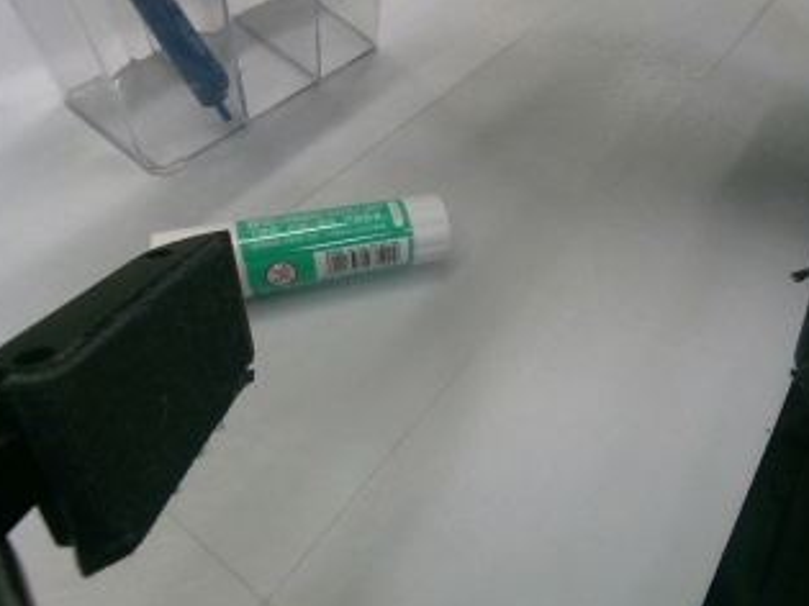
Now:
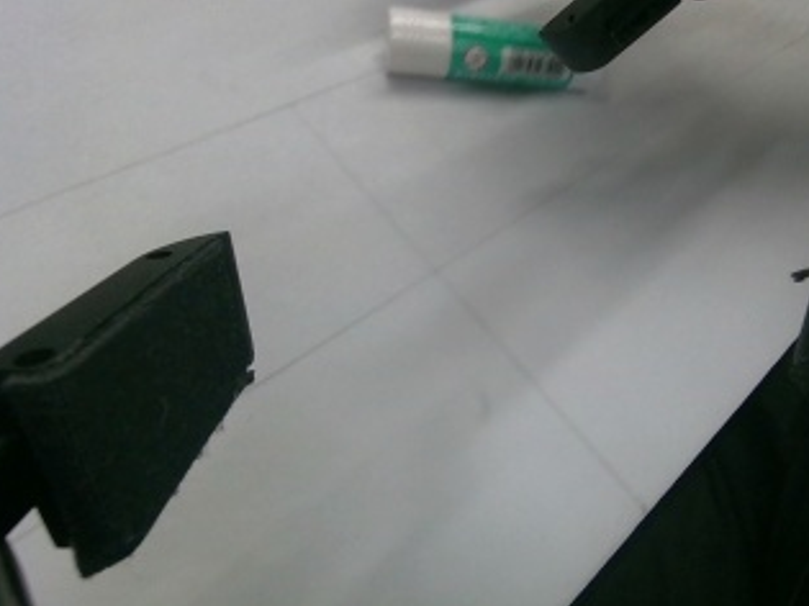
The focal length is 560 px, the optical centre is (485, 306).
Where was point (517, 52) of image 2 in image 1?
[334, 253]
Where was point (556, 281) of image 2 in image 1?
[431, 557]
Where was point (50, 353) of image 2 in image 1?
on the gripper
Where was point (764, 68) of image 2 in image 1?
[644, 156]
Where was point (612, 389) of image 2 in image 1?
out of view
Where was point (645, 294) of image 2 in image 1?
[547, 533]
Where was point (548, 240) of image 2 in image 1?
[414, 496]
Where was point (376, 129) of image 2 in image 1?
hidden
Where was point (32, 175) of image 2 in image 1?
out of view
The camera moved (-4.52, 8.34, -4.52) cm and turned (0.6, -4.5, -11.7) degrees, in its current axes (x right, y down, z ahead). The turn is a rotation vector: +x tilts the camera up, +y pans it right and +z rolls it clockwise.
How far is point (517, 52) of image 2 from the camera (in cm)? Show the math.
In image 1: (334, 253)
Lens distortion: small
With the camera's turn undone = (334, 253) rotated by (-0.6, 4.5, 11.7) degrees = (393, 235)
Shift in y = 235 − 52 = 183 px
Pixels from centre = 235 − 306 = -71 px
Depth = (focal length × move down − pixels from centre × move ahead) / shift = (560 × 8.34 − (-71) × (-4.52)) / 183 = (4670.4 − 320.92) / 183 = 4349.48 / 183 = 23.8 cm
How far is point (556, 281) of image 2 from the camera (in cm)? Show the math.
In image 1: (431, 557)
Lens distortion: small
With the camera's turn undone = (431, 557) rotated by (-0.6, 4.5, 11.7) degrees = (425, 550)
Shift in y = 550 − 281 = 269 px
Pixels from centre = 550 − 306 = 244 px
Depth = (focal length × move down − pixels from centre × move ahead) / shift = (560 × 8.34 − 244 × (-4.52)) / 269 = (4670.4 − (-1102.88)) / 269 = 5773.28 / 269 = 21.5 cm
